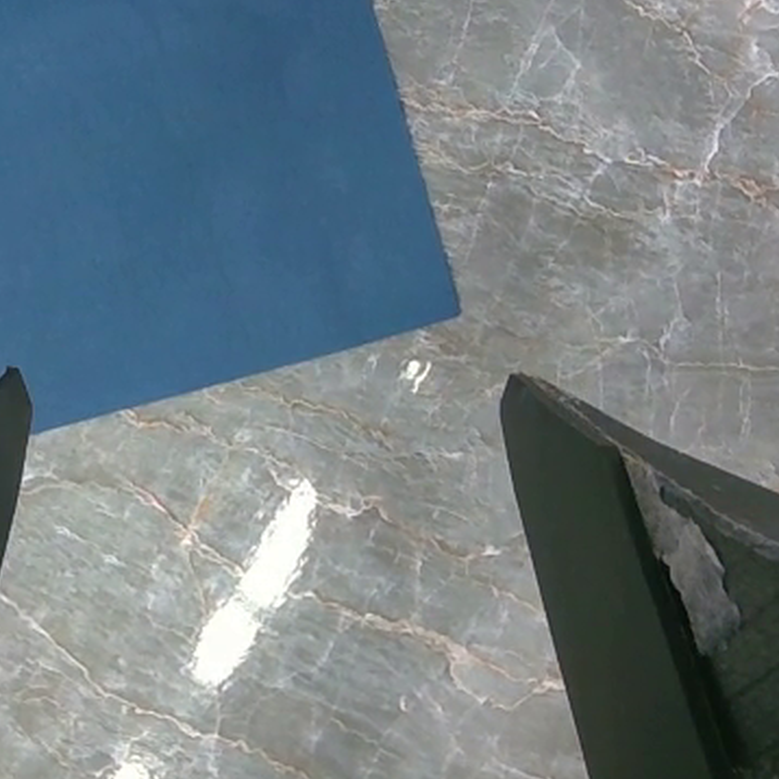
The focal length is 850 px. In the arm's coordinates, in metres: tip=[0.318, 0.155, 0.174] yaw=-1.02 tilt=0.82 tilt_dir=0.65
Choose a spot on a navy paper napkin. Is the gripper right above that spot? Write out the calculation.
Navy paper napkin: at (112, 72)
Where the gripper would land: (316, 315)
Gap right in the image ≈ -0.073 m
Gap up in the image ≈ 0.087 m
Image right, in the arm's axes = (cos(yaw), sin(yaw)) = (cos(-1.02), sin(-1.02)) = (0.523, -0.852)
Image up, in the arm's axes = (-sin(yaw), cos(yaw)) = (0.852, 0.523)
Move = gap right × image right + gap up × image up = -0.073 × (0.523, -0.852) + 0.087 × (0.852, 0.523) = (0.036, 0.108) m
Target = tip + move = (0.318, 0.155) + (0.036, 0.108) = (0.354, 0.263) m
Distance to move = √(0.036² + 0.108²) = 0.114 m
Lined up (within 0.02 m)? 0.114 ≥ 0.02, so no
